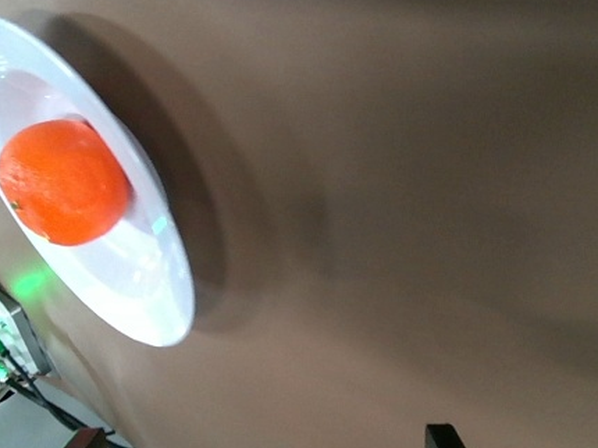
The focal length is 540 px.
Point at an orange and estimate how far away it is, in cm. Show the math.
Location: (64, 178)
Opposite edges: (27, 128), (100, 237)
Size in pixels = sqrt((100 - 27)^2 + (237 - 128)^2) = 131 px
True size: about 6.9 cm
Depth = focal length * true size / size in pixels = 540 * 6.9 / 131 = 28.4 cm
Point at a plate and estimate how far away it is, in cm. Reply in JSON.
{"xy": [156, 305], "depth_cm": 33.5}
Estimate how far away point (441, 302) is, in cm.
22.1
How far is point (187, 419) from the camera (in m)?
0.522
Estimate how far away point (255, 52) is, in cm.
21.4
